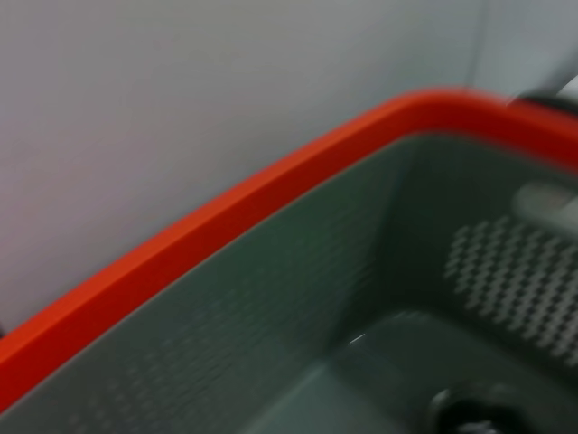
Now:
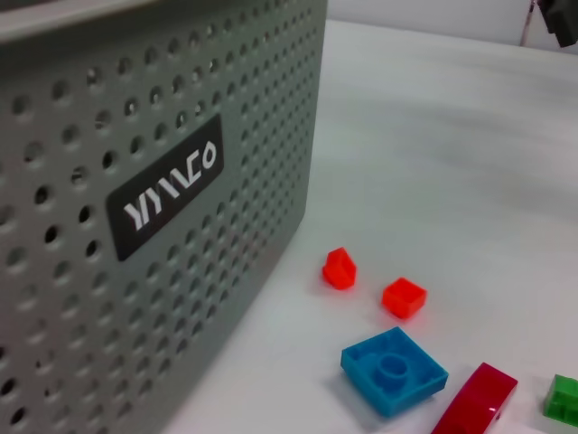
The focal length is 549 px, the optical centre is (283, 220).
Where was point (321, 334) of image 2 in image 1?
out of view
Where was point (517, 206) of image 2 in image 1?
out of view
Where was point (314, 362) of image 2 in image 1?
out of view
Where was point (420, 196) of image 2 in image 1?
out of view
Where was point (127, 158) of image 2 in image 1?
out of view
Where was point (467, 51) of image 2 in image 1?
out of view
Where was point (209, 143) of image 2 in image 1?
out of view
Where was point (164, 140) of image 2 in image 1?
out of view
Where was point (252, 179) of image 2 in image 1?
out of view
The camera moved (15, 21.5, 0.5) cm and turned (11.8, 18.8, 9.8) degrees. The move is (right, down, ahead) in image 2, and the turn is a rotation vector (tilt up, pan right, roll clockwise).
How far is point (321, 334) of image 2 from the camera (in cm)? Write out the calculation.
Same point in image 1: out of view, so can't triangulate
Depth by eye ≈ 26.0 cm
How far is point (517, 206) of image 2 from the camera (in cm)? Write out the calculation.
Same point in image 1: out of view, so can't triangulate
Depth by eye ≈ 37.0 cm
